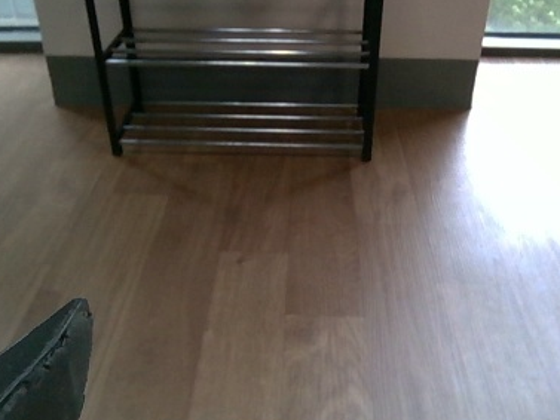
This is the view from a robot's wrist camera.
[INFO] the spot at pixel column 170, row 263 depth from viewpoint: 35.1 inches
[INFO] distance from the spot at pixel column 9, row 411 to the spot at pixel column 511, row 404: 27.5 inches
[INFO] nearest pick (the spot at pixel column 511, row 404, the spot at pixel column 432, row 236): the spot at pixel column 511, row 404
